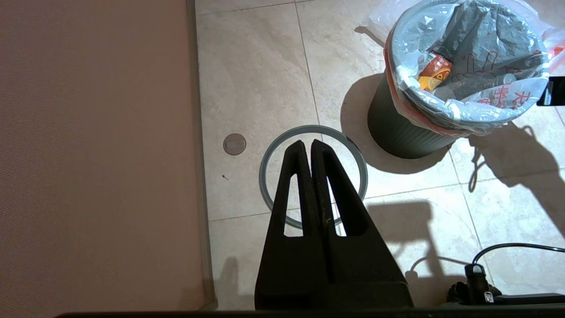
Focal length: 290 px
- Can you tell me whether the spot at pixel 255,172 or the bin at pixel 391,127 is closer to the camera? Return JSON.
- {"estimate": "bin at pixel 391,127"}
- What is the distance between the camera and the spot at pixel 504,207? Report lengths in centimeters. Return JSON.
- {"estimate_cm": 65}
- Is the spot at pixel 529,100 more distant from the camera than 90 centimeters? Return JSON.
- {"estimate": false}
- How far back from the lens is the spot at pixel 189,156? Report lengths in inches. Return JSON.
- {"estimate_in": 24}
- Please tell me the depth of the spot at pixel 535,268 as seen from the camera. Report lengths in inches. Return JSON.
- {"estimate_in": 24}
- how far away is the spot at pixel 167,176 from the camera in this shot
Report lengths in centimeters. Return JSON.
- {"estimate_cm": 50}
